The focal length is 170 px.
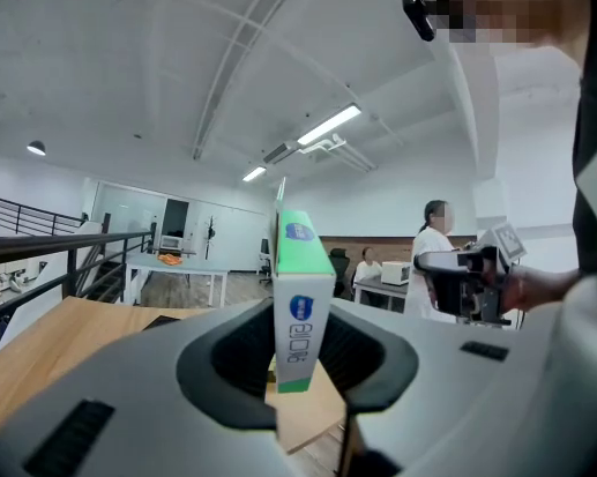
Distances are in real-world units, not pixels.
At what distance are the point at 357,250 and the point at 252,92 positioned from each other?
3.505m

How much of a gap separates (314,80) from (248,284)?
4.438m

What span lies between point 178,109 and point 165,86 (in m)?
0.643

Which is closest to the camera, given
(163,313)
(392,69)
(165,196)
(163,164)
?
(163,313)

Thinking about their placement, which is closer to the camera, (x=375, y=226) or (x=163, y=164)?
(x=375, y=226)

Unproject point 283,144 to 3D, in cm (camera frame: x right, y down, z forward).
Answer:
(-25.0, -162.8, 275.7)

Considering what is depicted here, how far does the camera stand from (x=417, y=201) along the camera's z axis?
8.510 feet

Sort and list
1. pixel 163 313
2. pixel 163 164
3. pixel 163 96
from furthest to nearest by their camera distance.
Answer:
pixel 163 164 → pixel 163 96 → pixel 163 313

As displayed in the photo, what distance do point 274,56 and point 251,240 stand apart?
502.8 centimetres

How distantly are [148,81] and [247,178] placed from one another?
10.581 ft

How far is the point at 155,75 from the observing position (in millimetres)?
1516

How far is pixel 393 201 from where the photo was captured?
2931 millimetres

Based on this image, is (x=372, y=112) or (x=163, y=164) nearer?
(x=372, y=112)

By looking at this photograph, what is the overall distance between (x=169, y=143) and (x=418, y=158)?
19.485 feet

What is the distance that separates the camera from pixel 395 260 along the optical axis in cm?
292.2

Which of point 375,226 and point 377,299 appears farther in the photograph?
point 375,226

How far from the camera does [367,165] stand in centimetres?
316.5

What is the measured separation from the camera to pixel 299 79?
1.862 m

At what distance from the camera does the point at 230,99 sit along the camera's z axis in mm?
2229

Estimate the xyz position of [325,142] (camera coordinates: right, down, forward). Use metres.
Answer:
(0.440, -1.506, 2.493)

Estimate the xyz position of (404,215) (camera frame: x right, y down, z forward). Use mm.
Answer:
(1844, -360, 2773)

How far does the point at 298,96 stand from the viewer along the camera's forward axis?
2.201 meters

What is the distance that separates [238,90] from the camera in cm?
203.8
